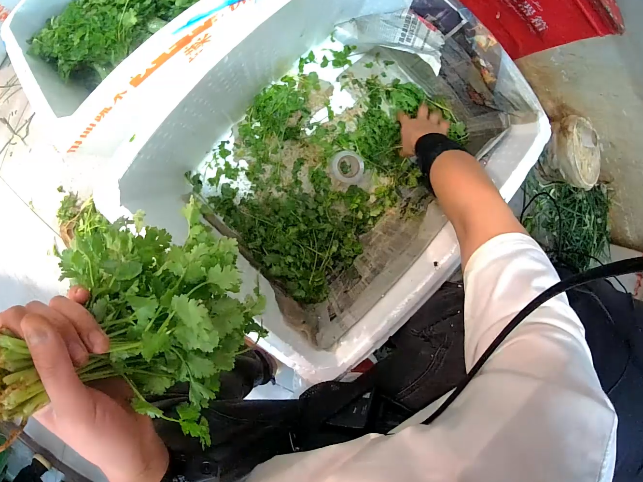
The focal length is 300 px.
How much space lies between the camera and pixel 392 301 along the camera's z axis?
0.413 metres

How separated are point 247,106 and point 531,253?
0.541 m

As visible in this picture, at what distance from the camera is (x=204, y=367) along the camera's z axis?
0.200 meters

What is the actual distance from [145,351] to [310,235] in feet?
1.557

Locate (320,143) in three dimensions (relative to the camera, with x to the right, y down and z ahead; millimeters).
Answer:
(0, -202, 596)

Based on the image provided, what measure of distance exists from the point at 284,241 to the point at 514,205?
695mm

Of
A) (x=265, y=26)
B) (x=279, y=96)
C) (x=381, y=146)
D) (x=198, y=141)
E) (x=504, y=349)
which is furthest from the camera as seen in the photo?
(x=381, y=146)

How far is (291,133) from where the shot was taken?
1.913 feet

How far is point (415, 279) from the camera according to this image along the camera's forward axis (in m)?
0.406

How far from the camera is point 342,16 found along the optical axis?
48.1cm

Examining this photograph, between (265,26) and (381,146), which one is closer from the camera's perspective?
(265,26)

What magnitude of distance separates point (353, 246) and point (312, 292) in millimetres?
135

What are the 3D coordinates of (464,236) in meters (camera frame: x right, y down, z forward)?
(0.153, -0.006, 0.290)

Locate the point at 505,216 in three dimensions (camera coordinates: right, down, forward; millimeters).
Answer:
(187, -27, 259)

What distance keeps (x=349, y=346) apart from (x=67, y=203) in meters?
0.690

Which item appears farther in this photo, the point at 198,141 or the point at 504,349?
the point at 198,141

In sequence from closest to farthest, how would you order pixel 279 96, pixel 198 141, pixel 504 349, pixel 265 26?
pixel 504 349 < pixel 265 26 < pixel 198 141 < pixel 279 96

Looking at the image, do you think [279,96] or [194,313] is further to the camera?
[279,96]

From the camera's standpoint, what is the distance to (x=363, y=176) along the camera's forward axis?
62.4 cm

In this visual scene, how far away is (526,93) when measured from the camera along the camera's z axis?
0.344 meters

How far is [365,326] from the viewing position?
415 millimetres

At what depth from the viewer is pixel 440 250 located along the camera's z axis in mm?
402

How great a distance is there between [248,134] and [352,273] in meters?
0.348
